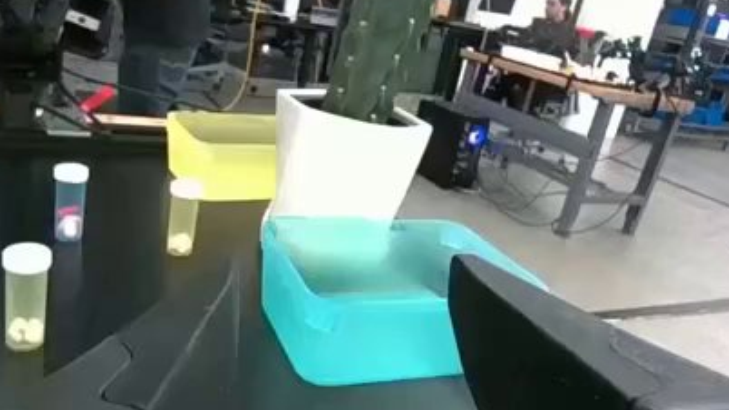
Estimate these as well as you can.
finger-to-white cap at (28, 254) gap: 28.6 centimeters
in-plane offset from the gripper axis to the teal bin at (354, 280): right: 3.3 centimeters, down: 18.5 centimeters
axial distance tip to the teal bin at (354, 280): 32.9 centimeters
